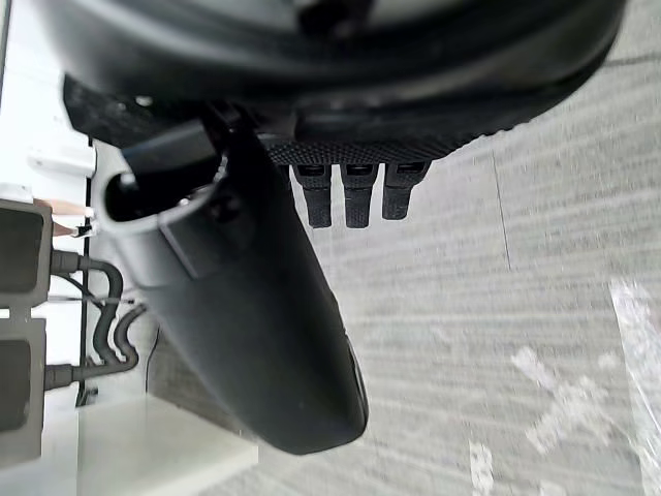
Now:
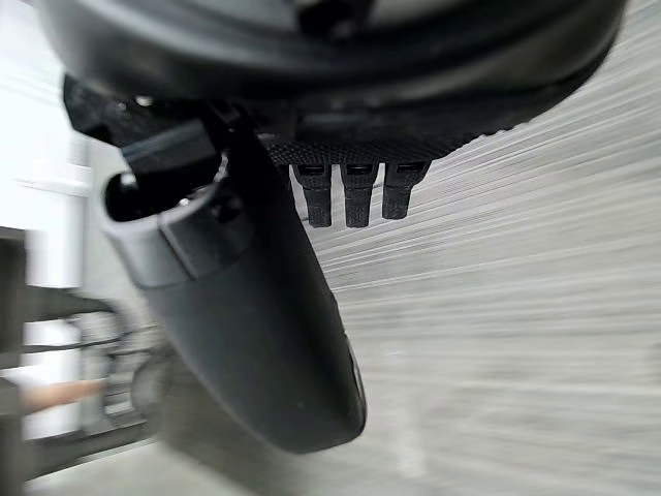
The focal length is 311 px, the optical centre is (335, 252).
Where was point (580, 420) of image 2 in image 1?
[425, 335]
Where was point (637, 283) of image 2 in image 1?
[459, 238]
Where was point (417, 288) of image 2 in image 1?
[336, 250]
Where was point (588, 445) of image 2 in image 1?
[428, 353]
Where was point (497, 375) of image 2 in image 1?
[380, 309]
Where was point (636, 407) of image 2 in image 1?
[455, 324]
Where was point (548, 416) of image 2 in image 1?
[407, 335]
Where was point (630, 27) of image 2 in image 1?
hidden
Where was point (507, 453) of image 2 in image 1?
[384, 363]
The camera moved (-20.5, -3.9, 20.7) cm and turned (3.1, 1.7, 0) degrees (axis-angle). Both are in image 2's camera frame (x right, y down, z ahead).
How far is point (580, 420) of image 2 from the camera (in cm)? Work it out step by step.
Same point in image 1: (425, 335)
Lens distortion: small
Corrected for the turn = (425, 335) rotated by (-3.1, -1.7, 0) degrees = (416, 353)
Disparity in x = 416 - 580 = -164 px
Pixels from centre = 416 - 335 = 81 px
Depth = (focal length * move right - pixels from centre * move ahead) / disparity = (311 * (-20.5) - 81 * 20.7) / (-164) = (-6375.5 - 1676.7) / (-164) = -8052.2 / (-164) = 49.1 cm
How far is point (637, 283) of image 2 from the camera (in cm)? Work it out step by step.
Same point in image 1: (459, 238)
Lens distortion: small
Corrected for the turn = (459, 238) rotated by (-3.1, -1.7, 0) degrees = (448, 255)
Disparity in x = 448 - 637 = -189 px
Pixels from centre = 448 - 335 = 113 px
Depth = (focal length * move right - pixels from centre * move ahead) / disparity = (311 * (-20.5) - 113 * 20.7) / (-189) = (-6375.5 - 2339.1) / (-189) = -8714.6 / (-189) = 46.1 cm
